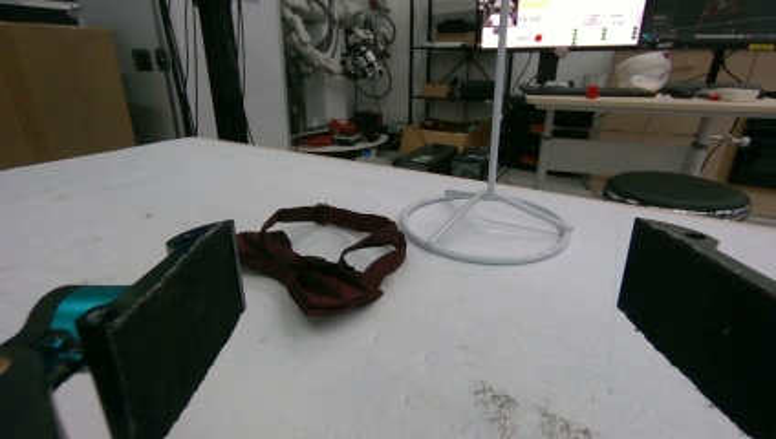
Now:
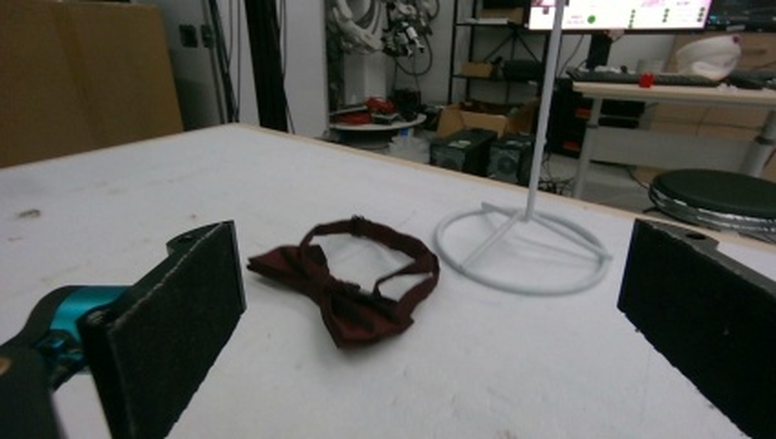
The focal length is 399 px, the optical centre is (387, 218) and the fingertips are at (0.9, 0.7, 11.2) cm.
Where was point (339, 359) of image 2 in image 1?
[307, 330]
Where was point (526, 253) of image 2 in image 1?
[490, 231]
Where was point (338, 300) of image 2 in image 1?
[304, 274]
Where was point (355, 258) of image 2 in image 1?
[321, 242]
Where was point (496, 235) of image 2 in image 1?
[459, 213]
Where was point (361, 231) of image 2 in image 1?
[326, 218]
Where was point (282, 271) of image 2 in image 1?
[245, 253]
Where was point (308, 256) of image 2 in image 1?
[271, 239]
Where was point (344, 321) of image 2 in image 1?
[311, 291]
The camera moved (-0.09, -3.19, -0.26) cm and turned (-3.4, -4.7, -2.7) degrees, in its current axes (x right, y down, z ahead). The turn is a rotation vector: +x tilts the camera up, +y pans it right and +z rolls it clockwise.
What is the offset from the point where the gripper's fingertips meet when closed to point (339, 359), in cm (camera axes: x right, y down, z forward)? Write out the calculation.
Match in image 1: (307, 330)
Lens distortion: small
With the camera's turn undone = (307, 330) rotated by (3.4, 4.7, 2.7) degrees = (337, 301)
Parallax in y = 301 - 359 = -58 px
Pixels from centre = 301 - 218 = 83 px
Depth = (focal length · move down - pixels from centre · move ahead) / parallax = (399 · (-3.19) - 83 · (-0.26)) / (-58) = (-1272.81 - (-21.58)) / (-58) = -1251.23 / (-58) = 21.6 cm
Right of the camera = (x - centre x) · depth / focal length = (339 - 387) · 21.6 / 399 = -2.6 cm
Down from the camera = (y - centre y) · depth / focal length = (359 - 218) · 21.6 / 399 = 7.6 cm
Offset = (right, down, depth) - fingertips = (-2.6, 7.6, 21.6) - (0.9, 0.7, 11.2) = (-3.5, 6.9, 10.4) cm
Between the fingers? no
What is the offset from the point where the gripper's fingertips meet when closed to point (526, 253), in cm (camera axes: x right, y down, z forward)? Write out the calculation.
Match in image 1: (490, 231)
Lens distortion: small
With the camera's turn undone = (490, 231) rotated by (3.4, 4.7, 2.7) degrees = (525, 213)
Parallax in y = 213 - 253 = -40 px
Pixels from centre = 213 - 218 = -5 px
Depth = (focal length · move down - pixels from centre · move ahead) / parallax = (399 · (-3.19) - (-5) · (-0.26)) / (-40) = (-1272.81 - 1.3) / (-40) = -1274.11 / (-40) = 31.9 cm
Right of the camera = (x - centre x) · depth / focal length = (526 - 387) · 31.9 / 399 = 11.1 cm
Down from the camera = (y - centre y) · depth / focal length = (253 - 218) · 31.9 / 399 = 2.8 cm
Offset = (right, down, depth) - fingertips = (11.1, 2.8, 31.9) - (0.9, 0.7, 11.2) = (10.2, 2.1, 20.7) cm
Between the fingers? no
